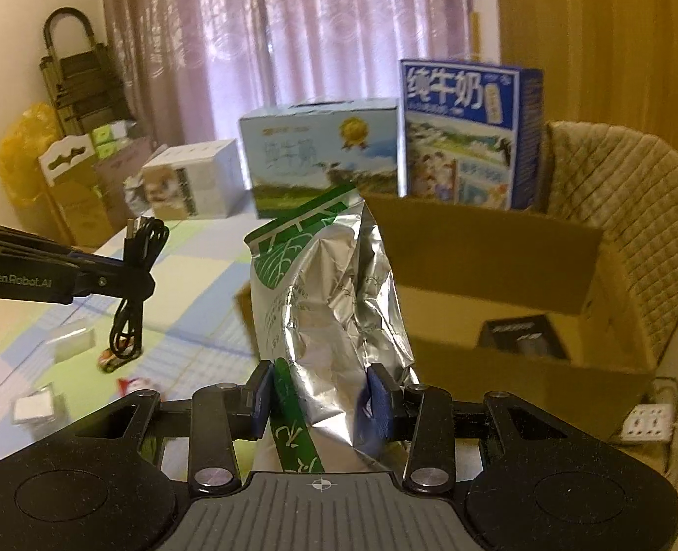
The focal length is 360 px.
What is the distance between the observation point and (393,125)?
551 millimetres

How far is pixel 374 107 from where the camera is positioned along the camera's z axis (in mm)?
544

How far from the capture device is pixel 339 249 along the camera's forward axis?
0.153 meters

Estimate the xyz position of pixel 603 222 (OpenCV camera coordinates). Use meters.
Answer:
(0.479, -0.097, 0.540)

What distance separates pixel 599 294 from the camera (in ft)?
1.077

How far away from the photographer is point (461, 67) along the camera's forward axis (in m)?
0.465

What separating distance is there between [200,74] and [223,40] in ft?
0.706

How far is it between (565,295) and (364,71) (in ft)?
4.296

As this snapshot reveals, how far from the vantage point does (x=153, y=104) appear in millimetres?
1663

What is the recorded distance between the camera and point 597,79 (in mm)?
466

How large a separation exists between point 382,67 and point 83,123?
1527 millimetres

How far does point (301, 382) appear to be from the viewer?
0.117 meters

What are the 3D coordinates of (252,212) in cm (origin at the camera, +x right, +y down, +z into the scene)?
(-17.5, -12.7, 73.1)

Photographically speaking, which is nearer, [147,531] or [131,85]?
[147,531]

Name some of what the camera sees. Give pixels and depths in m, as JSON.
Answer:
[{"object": "open cardboard box", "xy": [495, 247], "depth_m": 0.403}, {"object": "counter", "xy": [204, 296], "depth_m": 0.514}, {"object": "silver foil pouch", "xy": [327, 296], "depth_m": 0.139}]

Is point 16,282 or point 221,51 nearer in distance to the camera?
point 16,282

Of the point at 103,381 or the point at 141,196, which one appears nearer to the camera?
the point at 103,381

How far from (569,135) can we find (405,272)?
382mm
